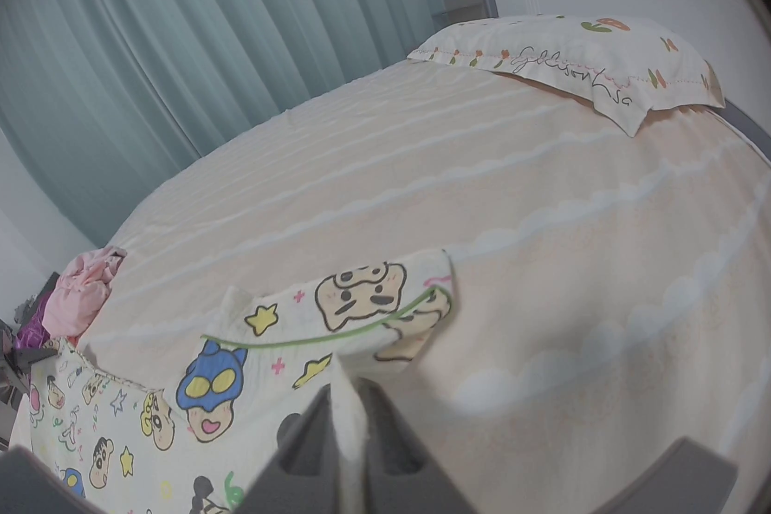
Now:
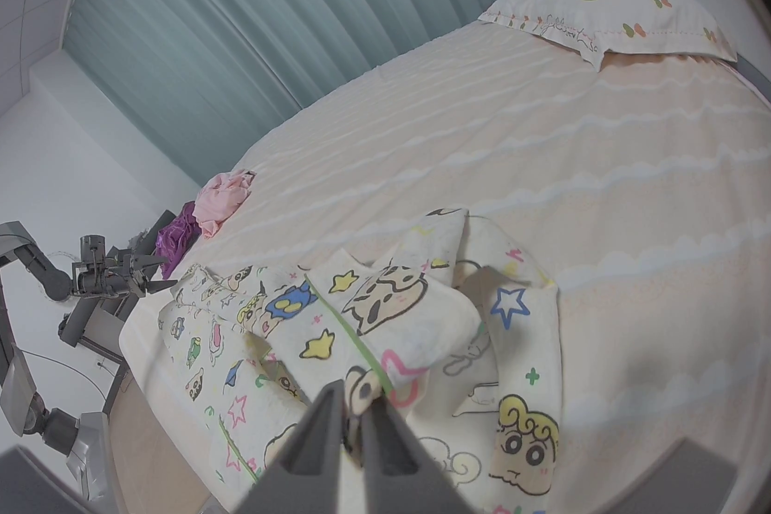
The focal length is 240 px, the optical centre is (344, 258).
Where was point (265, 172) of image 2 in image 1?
[132, 259]
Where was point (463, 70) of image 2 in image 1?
[409, 116]
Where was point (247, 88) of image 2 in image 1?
[142, 132]
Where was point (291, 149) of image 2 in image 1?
[166, 224]
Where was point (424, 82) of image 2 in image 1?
[348, 132]
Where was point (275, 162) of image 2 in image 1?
[145, 242]
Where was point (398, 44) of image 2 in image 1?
[312, 88]
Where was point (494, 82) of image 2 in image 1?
[479, 140]
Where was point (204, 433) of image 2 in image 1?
out of view
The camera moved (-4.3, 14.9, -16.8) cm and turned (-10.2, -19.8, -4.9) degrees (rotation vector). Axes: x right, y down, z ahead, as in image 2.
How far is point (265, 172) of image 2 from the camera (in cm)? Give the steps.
Same point in image 1: (132, 259)
Lens distortion: too large to triangulate
Depth by eye: about 70.8 cm
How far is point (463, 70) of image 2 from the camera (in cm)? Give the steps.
Same point in image 1: (409, 116)
Lens distortion: too large to triangulate
Depth by eye: about 37.4 cm
